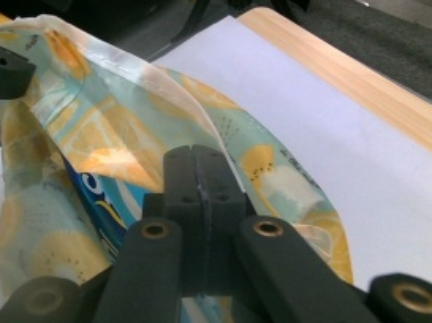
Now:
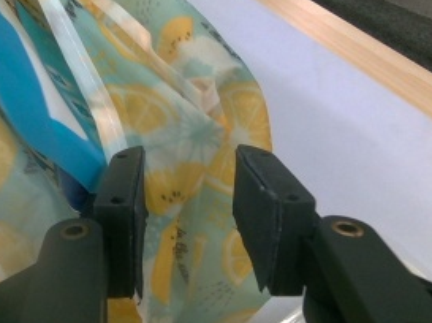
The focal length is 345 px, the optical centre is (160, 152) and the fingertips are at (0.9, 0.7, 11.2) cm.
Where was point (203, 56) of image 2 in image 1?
[287, 189]
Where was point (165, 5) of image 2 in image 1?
[244, 132]
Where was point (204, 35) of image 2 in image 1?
[285, 165]
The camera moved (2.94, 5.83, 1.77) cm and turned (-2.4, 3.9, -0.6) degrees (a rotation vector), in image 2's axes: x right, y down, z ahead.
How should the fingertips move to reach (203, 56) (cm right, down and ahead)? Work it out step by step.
Match in image 1: (287, 189)
Lens distortion: small
Without the rotation = (287, 189) rotated by (2.4, -3.9, 0.6) degrees = (260, 175)
Disparity in y = 175 - 56 = 119 px
Pixels from centre = 175 - 152 = 23 px
Depth = (focal length * move down - pixels from centre * move ahead) / disparity = (345 * 5.83 - 23 * 1.77) / 119 = (2011.35 - 40.71) / 119 = 1970.64 / 119 = 16.6 cm
Right of the camera = (x - centre x) * depth / focal length = (203 - 160) * 16.6 / 345 = 2.1 cm
Down from the camera = (y - centre y) * depth / focal length = (56 - 152) * 16.6 / 345 = -4.6 cm
Offset = (right, down, depth) - fingertips = (2.1, -4.6, 16.6) - (0.9, 0.7, 11.2) = (1.2, -5.3, 5.4) cm
Between the fingers? no
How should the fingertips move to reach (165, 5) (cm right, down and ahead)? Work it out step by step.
Match in image 1: (244, 132)
Lens distortion: small
Without the rotation = (244, 132) rotated by (2.4, -3.9, 0.6) degrees = (220, 119)
Disparity in y = 119 - 5 = 114 px
Pixels from centre = 119 - 152 = -33 px
Depth = (focal length * move down - pixels from centre * move ahead) / disparity = (345 * 5.83 - (-33) * 1.77) / 114 = (2011.35 - (-58.41)) / 114 = 2069.76 / 114 = 18.2 cm
Right of the camera = (x - centre x) * depth / focal length = (165 - 160) * 18.2 / 345 = 0.3 cm
Down from the camera = (y - centre y) * depth / focal length = (5 - 152) * 18.2 / 345 = -7.8 cm
Offset = (right, down, depth) - fingertips = (0.3, -7.8, 18.2) - (0.9, 0.7, 11.2) = (-0.6, -8.5, 7.0) cm
Between the fingers? no
